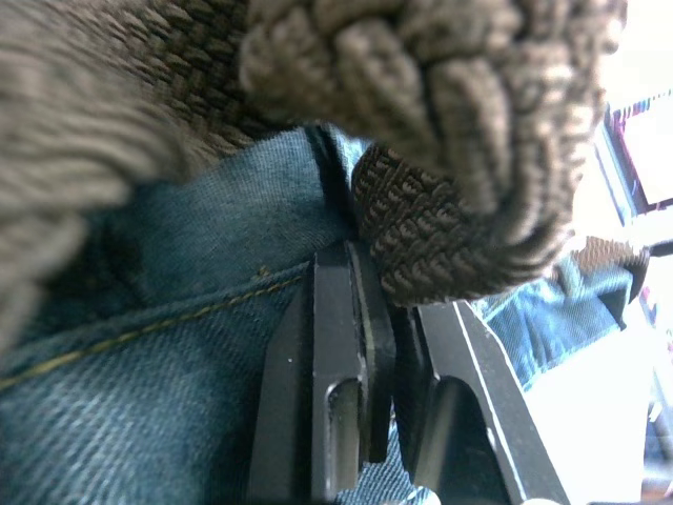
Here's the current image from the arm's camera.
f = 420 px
lens-to-pixel <196, 423> distance: 71 mm.
lens-to-pixel <286, 163> distance: 103 mm.
lens-to-pixel <201, 435> distance: 71 mm.
lens-to-pixel <181, 75> distance: 67 mm.
lens-to-pixel <373, 336> distance: 64 mm.
lens-to-pixel <428, 238> distance: 64 mm.
pixel <167, 422> z-depth: 68 mm.
